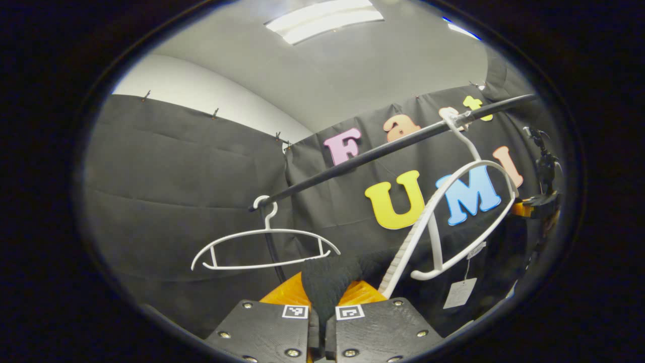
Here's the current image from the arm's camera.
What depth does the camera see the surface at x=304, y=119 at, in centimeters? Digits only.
254.1
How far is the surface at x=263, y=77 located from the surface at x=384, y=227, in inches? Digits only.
90.6
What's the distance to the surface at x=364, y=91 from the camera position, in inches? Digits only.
77.0
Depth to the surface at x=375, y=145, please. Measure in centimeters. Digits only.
97.2
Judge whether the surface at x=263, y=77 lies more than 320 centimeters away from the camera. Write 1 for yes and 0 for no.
0
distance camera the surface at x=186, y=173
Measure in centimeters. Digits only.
59.9
